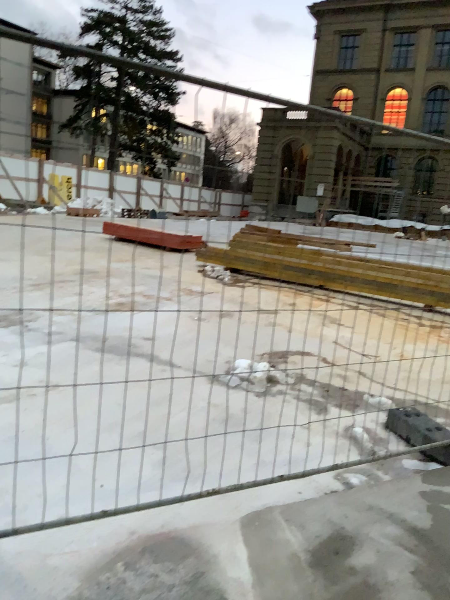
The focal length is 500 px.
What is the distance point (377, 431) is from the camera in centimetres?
356

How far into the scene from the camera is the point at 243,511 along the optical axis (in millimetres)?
2486

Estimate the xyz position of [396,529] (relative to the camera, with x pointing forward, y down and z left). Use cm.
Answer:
(242, 115, -84)

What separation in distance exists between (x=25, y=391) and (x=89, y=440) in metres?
0.94

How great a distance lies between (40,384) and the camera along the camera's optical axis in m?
3.69

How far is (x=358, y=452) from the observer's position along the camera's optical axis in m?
3.22

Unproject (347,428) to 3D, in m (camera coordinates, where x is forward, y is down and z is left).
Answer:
(3.54, 0.96, -0.87)

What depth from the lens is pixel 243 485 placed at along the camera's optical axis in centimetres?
266

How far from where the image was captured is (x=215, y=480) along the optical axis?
2.59 meters

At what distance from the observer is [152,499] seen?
2408 millimetres

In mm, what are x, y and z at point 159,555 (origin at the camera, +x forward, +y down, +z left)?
(2143, 1128, 279)

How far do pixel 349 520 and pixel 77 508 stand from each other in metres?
1.33

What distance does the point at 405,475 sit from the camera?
9.71 feet

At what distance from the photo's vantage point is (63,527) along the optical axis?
2205 millimetres
